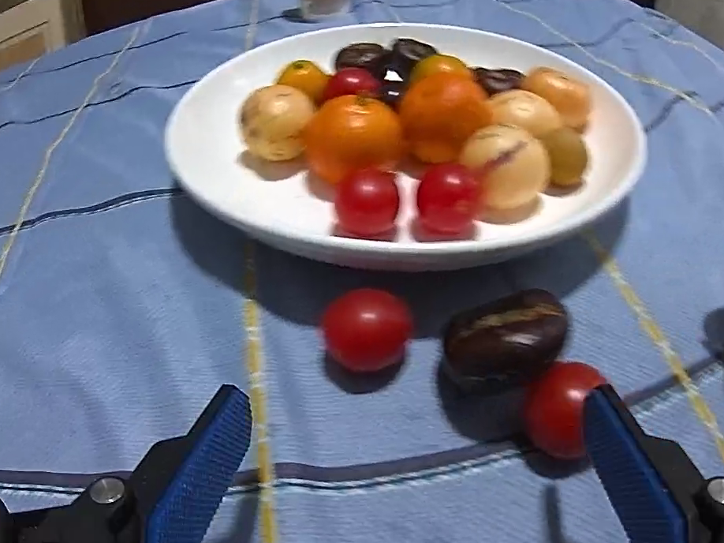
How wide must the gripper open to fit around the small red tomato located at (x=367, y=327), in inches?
1.2

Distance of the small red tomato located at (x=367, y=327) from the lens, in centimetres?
15.5

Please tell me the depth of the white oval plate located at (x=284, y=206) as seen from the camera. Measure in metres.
0.219

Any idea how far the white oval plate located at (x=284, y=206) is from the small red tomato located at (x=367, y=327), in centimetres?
9.1

